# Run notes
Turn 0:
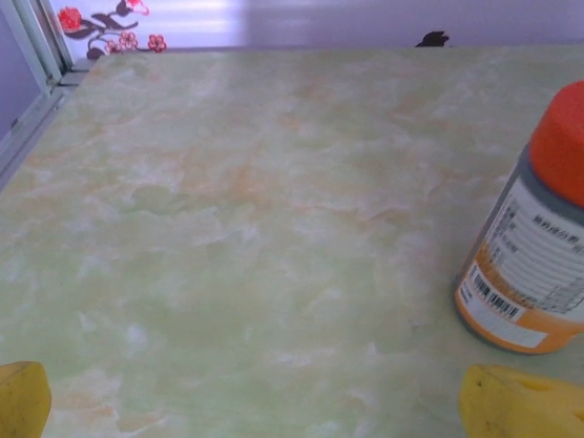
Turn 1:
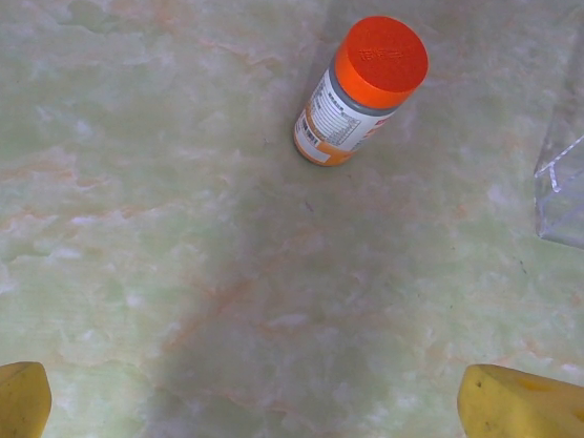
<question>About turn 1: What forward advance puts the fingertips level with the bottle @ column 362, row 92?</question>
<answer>Approximately 17.7 cm</answer>
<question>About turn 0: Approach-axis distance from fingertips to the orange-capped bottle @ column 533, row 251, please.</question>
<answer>Approximately 5.7 cm</answer>
